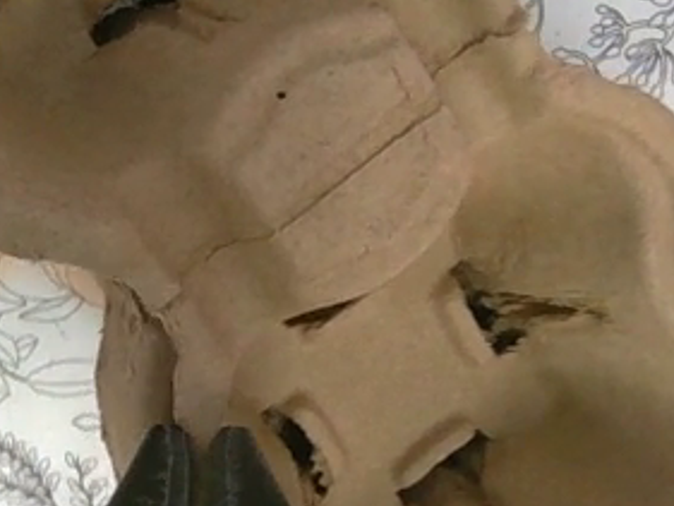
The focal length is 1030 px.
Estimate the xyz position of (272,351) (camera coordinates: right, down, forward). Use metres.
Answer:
(-0.010, 0.015, 0.156)

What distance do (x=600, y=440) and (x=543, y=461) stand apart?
11mm

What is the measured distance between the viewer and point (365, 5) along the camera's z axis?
146 mm

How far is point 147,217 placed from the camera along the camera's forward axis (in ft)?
0.449

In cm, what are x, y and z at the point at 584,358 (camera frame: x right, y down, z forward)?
(4.2, 1.8, 18.3)

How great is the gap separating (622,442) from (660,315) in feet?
0.093

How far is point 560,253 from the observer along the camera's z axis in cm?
17.5

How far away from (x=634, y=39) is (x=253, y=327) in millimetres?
140

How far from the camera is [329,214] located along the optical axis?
0.148 m

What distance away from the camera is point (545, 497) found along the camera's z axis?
188 millimetres

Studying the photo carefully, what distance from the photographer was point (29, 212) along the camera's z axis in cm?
12.7

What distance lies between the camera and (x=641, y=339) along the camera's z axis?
0.568 feet

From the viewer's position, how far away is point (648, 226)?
0.164m

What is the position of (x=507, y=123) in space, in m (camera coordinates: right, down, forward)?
(0.025, -0.019, 0.161)

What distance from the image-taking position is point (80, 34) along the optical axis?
0.500 ft
